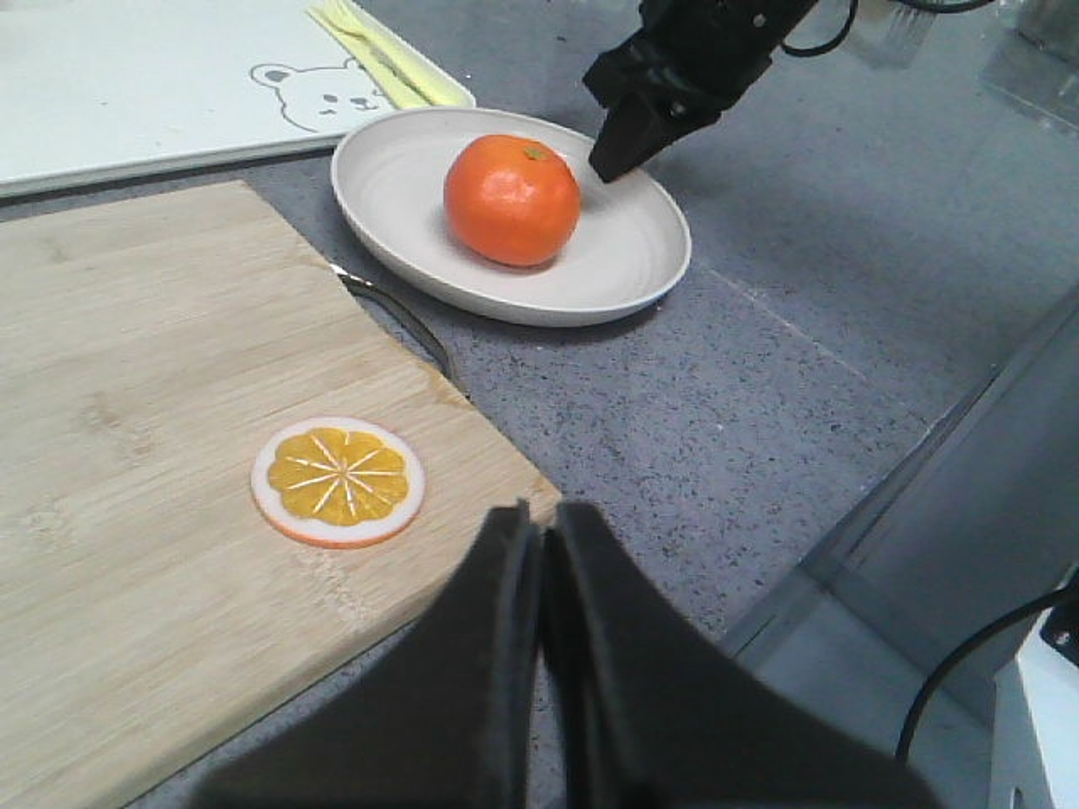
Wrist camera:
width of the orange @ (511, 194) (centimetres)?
around 7.1 centimetres
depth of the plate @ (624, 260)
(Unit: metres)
around 0.469 metres
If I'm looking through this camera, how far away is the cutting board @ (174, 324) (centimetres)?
around 32.8 centimetres
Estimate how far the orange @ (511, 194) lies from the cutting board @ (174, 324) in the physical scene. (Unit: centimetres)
around 16.5 centimetres
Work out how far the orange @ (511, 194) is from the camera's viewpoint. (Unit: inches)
around 15.9 inches
